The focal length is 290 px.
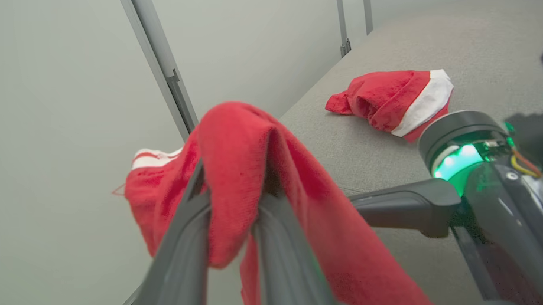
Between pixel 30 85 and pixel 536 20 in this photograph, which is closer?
pixel 30 85

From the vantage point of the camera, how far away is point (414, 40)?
813 millimetres

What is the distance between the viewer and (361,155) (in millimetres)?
477

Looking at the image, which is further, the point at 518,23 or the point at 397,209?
the point at 518,23

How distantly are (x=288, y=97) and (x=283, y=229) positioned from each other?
3.780 ft

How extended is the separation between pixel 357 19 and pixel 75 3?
1296mm

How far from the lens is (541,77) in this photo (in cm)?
51.7

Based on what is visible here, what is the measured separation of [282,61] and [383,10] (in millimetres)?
623

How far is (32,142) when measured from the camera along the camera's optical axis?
1.587 ft

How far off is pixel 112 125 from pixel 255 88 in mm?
525

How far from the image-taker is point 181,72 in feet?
2.43

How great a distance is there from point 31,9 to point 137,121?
30.0cm

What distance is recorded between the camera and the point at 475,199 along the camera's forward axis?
12.6cm

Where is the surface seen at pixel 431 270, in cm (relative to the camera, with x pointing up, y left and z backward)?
(-15.2, -20.5, -39.7)

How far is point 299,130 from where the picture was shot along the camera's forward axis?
59.0 cm

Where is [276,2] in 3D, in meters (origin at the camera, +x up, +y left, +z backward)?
(0.548, -0.019, -1.024)

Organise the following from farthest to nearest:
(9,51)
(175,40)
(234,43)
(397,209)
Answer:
(234,43) > (175,40) > (9,51) > (397,209)

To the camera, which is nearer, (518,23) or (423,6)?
(518,23)

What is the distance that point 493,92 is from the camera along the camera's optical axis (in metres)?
0.51

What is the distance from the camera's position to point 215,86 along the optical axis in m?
0.85

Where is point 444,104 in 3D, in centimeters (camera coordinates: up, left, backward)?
(6.8, -23.9, -42.0)

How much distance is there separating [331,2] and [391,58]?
788 mm

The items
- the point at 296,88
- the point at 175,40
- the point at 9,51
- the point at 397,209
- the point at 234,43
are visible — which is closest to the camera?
the point at 397,209
